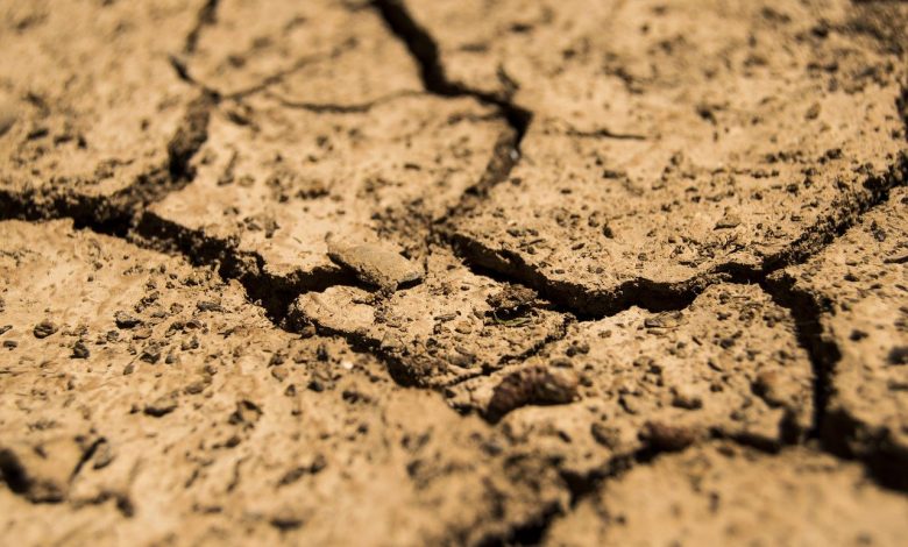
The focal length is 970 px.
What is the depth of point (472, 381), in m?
0.21
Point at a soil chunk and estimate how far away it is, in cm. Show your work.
Location: (375, 264)
Opposite edges: (328, 248), (419, 279)
Apparent span = sqrt((419 - 328)**2 + (279 - 248)**2) = 96 px
Actual span ~ 2.3 cm
Depth = focal length * actual span / apparent span = 970 * 2.3 / 96 = 23.2 cm
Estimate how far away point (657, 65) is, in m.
0.29
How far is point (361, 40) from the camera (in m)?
0.31
